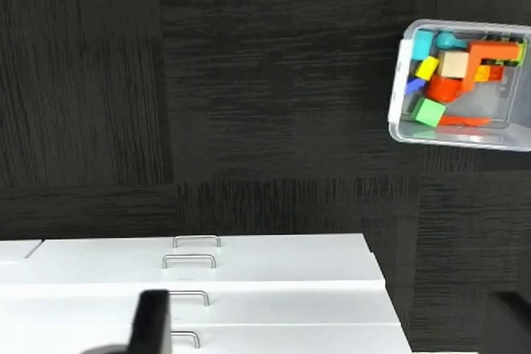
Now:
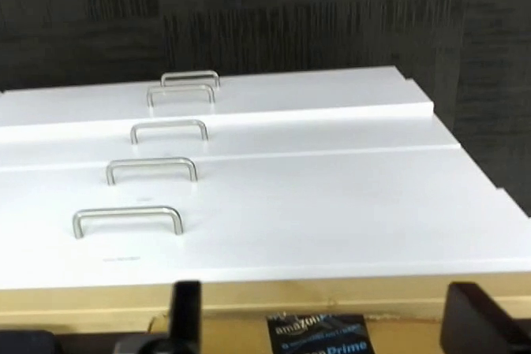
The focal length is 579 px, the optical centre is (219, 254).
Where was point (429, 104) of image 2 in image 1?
[381, 280]
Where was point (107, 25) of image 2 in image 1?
[131, 188]
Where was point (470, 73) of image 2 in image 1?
[426, 235]
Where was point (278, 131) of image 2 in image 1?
[263, 298]
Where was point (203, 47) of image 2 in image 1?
[208, 207]
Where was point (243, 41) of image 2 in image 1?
[241, 204]
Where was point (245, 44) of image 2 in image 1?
[242, 206]
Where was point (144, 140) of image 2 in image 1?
hidden
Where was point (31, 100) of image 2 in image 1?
[67, 252]
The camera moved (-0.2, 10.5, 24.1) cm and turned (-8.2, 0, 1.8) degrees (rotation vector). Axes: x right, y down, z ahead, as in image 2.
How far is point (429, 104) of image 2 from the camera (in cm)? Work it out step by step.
Match in image 1: (381, 280)
Lens distortion: small
Without the rotation = (381, 280) rotated by (8.2, 0, -1.8) degrees = (381, 192)
Shift in y = 192 - 104 = 88 px
Pixels from centre = 192 - 254 = -62 px
Depth = (focal length * move down - pixels from centre * move ahead) / shift = (579 * 10.5 - (-62) * 24.1) / 88 = (6079.5 - (-1494.2)) / 88 = 7573.7 / 88 = 86.1 cm
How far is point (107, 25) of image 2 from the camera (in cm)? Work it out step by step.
Match in image 1: (131, 188)
Lens distortion: small
Without the rotation = (131, 188) rotated by (8.2, 0, -1.8) degrees = (125, 105)
Shift in y = 105 - 25 = 80 px
Pixels from centre = 105 - 254 = -149 px
Depth = (focal length * move down - pixels from centre * move ahead) / shift = (579 * 10.5 - (-149) * 24.1) / 80 = (6079.5 - (-3590.9)) / 80 = 9670.4 / 80 = 120.9 cm
